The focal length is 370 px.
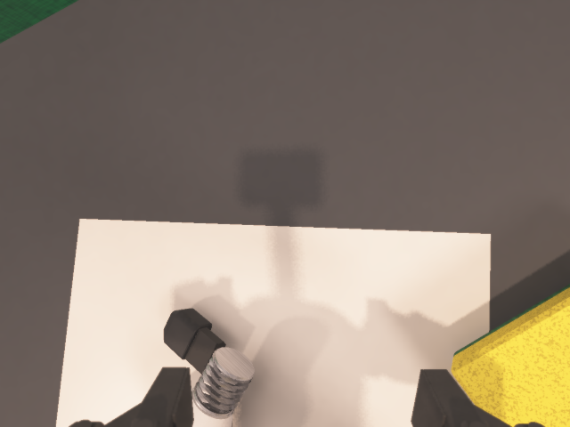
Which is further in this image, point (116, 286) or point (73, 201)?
point (73, 201)

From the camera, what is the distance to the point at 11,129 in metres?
0.371

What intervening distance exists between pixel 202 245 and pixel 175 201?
1.58 inches

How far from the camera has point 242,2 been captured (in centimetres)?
25.7

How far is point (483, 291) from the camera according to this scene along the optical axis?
0.173 meters

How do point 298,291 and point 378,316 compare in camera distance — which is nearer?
point 378,316

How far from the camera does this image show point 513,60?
0.585ft

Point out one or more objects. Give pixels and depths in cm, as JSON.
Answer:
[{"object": "bulb", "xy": [221, 388], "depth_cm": 19.1}, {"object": "plug", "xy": [191, 337], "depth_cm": 22.3}]

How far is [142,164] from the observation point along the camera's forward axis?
283mm

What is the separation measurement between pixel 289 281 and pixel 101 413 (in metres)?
0.184

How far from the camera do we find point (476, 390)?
14.7 centimetres

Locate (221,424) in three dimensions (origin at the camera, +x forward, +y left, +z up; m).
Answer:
(0.196, 0.034, -0.112)

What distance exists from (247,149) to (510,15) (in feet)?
0.517

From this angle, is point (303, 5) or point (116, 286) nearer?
point (303, 5)

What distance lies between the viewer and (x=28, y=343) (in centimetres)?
32.1

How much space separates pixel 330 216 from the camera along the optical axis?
0.692ft

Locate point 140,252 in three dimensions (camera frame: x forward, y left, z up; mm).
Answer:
(274, 107, -29)

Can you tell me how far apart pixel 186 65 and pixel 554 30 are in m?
0.223
